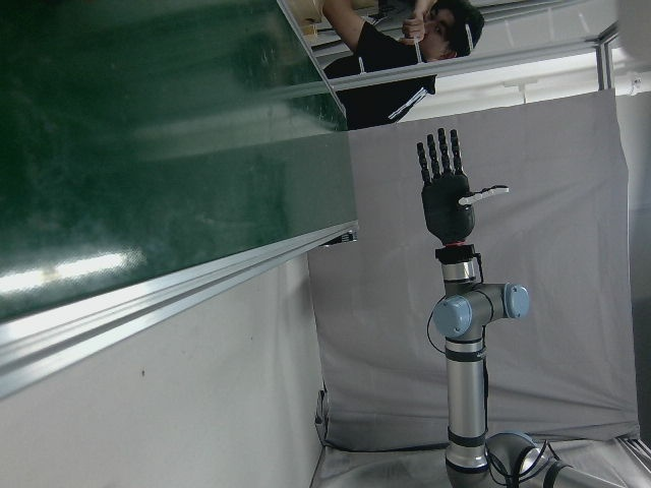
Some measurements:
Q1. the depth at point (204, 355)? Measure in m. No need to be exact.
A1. 0.7

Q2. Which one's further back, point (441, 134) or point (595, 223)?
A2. point (595, 223)

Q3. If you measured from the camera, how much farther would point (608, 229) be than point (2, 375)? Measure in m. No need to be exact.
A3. 1.2

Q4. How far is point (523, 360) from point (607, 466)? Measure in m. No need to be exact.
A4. 0.3

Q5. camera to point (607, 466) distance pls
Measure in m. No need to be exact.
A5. 1.3

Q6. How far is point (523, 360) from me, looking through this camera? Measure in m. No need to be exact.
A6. 1.4

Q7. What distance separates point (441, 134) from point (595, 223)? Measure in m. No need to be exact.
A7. 0.6

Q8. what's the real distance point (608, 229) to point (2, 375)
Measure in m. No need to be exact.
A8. 1.5

